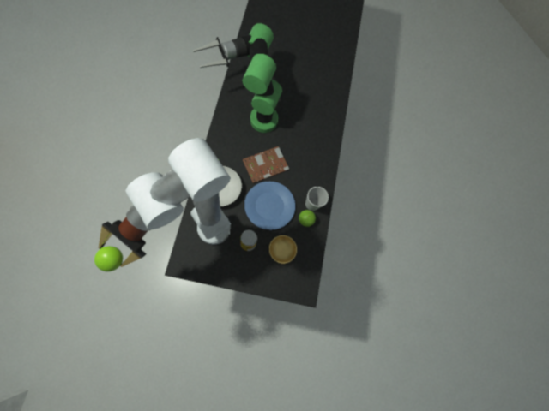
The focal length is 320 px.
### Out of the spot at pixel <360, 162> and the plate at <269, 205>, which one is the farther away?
the spot at pixel <360, 162>

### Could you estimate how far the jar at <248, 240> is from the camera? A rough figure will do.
about 116cm

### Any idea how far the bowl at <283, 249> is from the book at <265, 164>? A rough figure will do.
about 38cm

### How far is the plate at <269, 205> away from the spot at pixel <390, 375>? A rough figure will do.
about 144cm

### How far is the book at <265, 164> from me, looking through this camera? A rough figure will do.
about 137cm

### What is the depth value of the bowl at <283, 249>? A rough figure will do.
about 128cm

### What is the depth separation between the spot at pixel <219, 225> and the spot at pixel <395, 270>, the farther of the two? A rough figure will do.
about 109cm

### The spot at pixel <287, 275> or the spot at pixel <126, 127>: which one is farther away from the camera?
the spot at pixel <126, 127>

